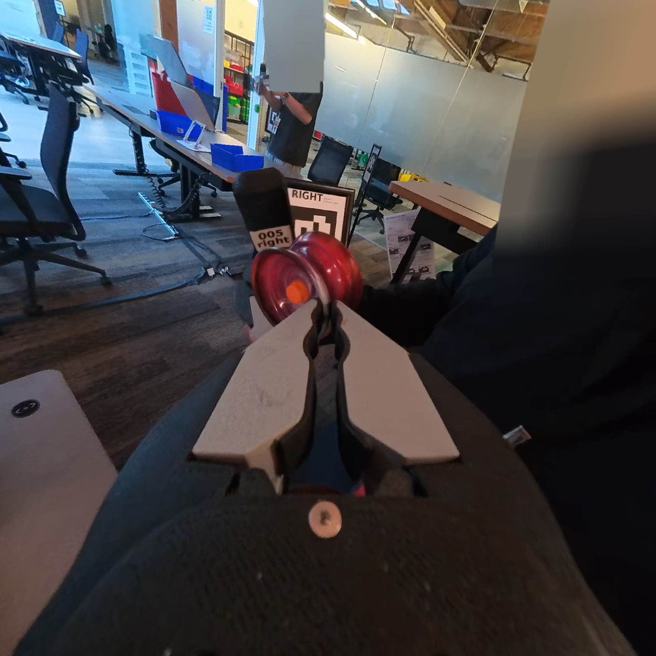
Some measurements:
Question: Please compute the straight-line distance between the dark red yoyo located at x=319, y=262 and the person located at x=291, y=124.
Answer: 2.37 m

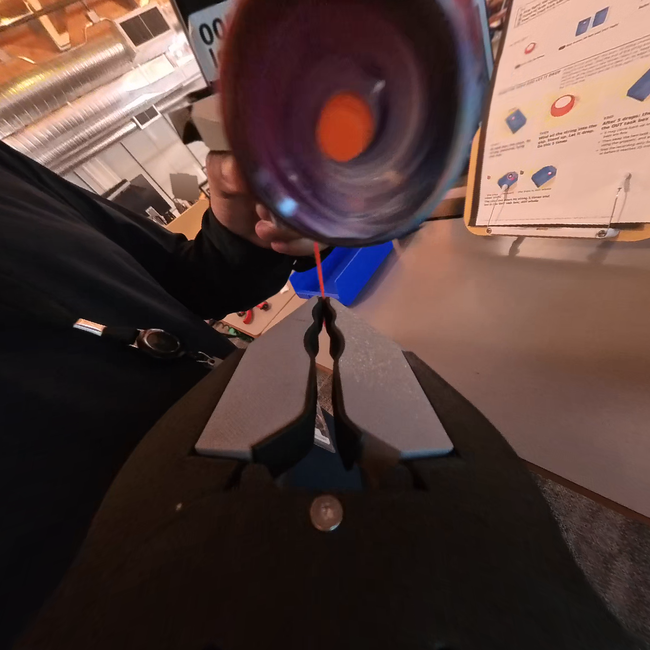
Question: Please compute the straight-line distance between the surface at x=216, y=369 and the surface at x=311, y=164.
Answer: 0.07 m

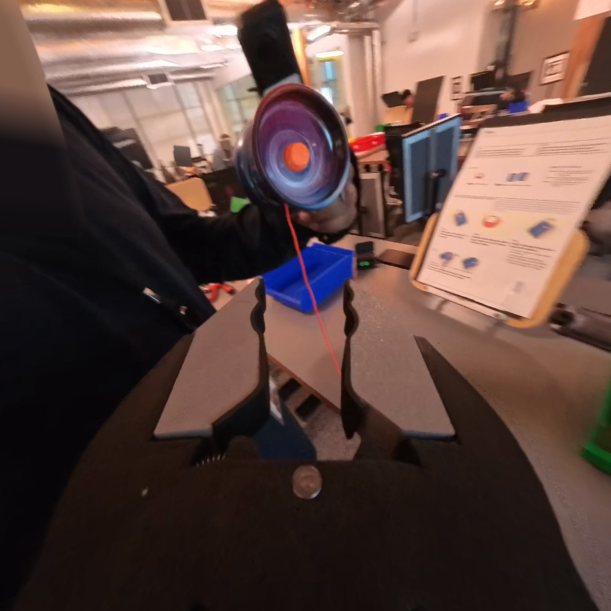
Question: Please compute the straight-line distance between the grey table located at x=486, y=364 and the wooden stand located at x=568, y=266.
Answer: 0.26 m

